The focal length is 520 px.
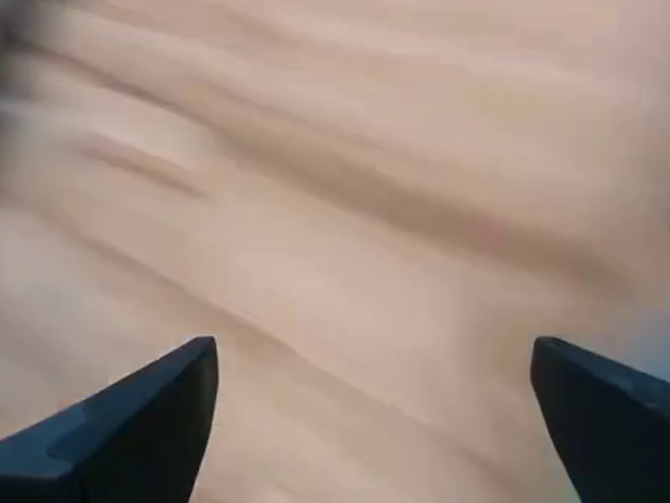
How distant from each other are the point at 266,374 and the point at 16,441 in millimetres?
311

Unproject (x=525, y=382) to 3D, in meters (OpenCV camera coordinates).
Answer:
(0.111, 0.077, 0.299)

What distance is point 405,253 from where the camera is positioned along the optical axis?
0.34 m

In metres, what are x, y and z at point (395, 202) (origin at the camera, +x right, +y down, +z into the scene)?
(0.041, -0.033, 0.351)

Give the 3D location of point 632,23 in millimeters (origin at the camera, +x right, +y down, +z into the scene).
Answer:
(179, -137, 312)

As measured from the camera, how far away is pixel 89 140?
0.48 meters

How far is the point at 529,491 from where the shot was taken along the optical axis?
28.8cm

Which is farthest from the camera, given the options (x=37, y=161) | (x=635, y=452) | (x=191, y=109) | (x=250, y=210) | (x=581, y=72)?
(x=37, y=161)

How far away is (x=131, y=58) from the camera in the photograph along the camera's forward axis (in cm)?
47.9

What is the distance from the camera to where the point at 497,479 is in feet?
0.97

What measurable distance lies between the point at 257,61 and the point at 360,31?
0.292 feet

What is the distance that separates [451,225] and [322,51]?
171 millimetres

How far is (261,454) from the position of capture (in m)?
0.36

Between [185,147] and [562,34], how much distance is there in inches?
11.53

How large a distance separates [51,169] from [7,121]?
9.8 centimetres

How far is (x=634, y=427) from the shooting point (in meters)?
0.08

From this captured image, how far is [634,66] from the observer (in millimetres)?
307

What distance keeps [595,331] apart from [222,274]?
0.850 ft

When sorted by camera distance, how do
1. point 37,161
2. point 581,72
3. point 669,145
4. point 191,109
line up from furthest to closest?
point 37,161 → point 191,109 → point 581,72 → point 669,145

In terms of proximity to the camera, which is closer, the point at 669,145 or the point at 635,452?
the point at 635,452

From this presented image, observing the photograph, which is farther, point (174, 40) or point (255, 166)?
point (174, 40)

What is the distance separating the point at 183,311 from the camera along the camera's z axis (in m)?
0.41

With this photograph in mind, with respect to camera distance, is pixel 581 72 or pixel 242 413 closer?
pixel 581 72
